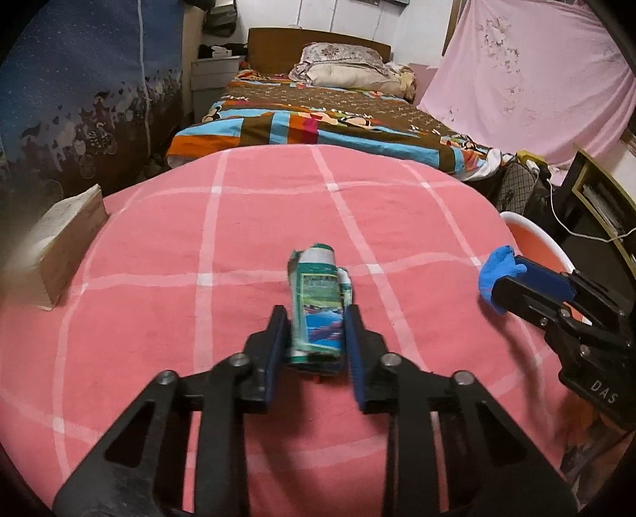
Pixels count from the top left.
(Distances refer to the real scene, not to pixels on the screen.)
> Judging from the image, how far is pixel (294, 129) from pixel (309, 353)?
about 557mm
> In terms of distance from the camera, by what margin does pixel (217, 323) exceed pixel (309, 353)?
about 22mm
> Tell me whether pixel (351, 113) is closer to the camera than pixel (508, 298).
no
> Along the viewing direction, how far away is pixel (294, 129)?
about 532mm
